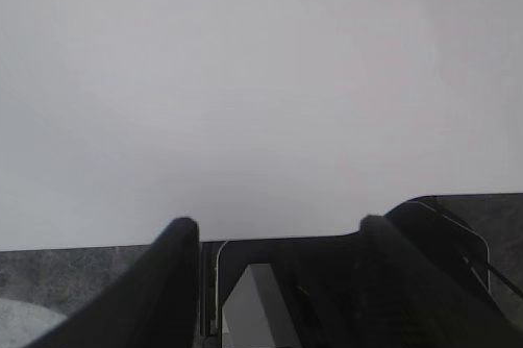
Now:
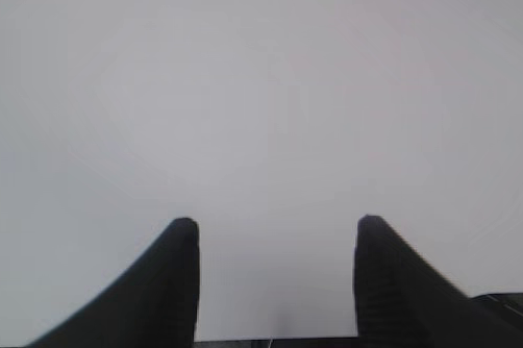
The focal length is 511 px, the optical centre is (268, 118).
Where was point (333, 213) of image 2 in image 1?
[277, 115]
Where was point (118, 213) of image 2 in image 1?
[46, 114]
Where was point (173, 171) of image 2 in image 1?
[105, 71]
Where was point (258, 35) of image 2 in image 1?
out of view
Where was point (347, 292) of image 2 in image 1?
[289, 193]
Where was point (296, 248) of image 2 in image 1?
[238, 151]
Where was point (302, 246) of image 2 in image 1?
[244, 149]
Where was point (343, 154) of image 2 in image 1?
[288, 55]
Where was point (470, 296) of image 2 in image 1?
[408, 195]
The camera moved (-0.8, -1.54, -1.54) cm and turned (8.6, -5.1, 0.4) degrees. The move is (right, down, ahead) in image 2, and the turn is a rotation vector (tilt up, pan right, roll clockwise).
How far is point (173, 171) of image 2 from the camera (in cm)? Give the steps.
Match in image 1: (105, 71)
Lens distortion: small
With the camera's turn undone = (105, 71) rotated by (-8.6, 5.1, -0.4) degrees = (154, 149)
Disparity in y = 149 − 171 = -22 px
Pixels from centre = 149 − 118 = 31 px
Depth = (focal length × move down − pixels from centre × move ahead) / disparity = (511 × (-1.54) − 31 × (-1.54)) / (-22) = (-786.94 − (-47.74)) / (-22) = -739.2 / (-22) = 33.6 cm
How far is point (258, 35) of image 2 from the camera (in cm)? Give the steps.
Match in image 1: out of view, so can't triangulate
Depth ≈ 35.2 cm
